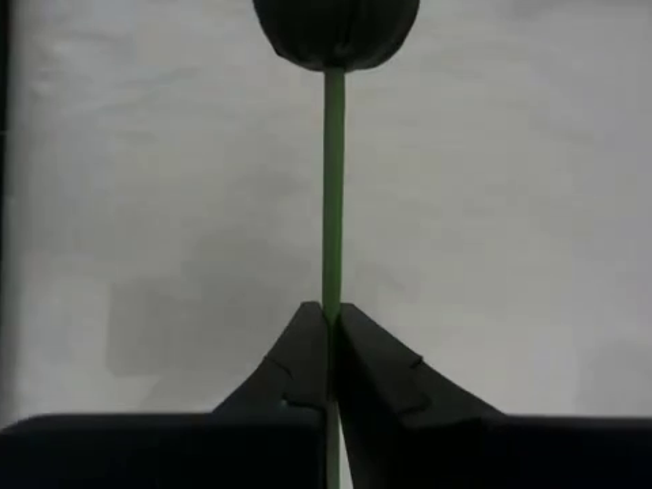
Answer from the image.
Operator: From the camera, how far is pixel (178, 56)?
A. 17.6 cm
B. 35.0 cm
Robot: A.
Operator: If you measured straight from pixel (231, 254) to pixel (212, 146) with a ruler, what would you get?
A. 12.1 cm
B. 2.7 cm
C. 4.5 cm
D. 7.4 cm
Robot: C.
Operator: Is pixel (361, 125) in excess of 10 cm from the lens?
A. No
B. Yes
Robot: B.
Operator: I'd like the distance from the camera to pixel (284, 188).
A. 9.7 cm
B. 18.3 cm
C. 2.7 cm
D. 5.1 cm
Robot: B.
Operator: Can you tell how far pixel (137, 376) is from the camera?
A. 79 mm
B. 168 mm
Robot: B.
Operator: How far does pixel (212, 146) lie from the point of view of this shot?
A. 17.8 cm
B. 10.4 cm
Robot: A.
